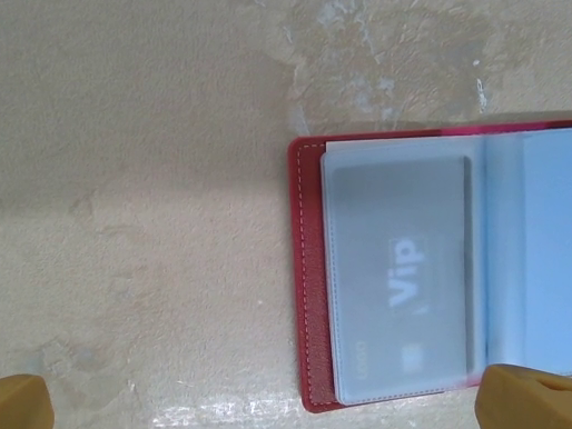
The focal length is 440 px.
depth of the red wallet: 6.3 inches
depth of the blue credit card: 6.5 inches
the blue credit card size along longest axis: 3.7 inches
